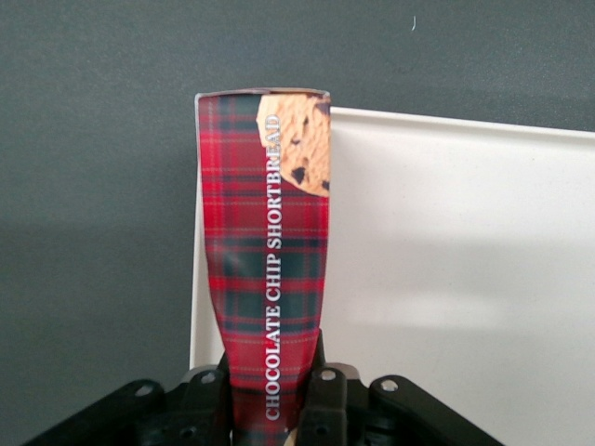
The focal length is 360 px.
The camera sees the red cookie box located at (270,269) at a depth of 11.0 cm.
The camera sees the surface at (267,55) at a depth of 19.3 cm.
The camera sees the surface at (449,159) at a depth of 20.3 cm.
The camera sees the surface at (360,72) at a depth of 19.4 cm.
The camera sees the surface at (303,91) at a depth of 10.2 cm.
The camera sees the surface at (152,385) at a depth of 11.2 cm.
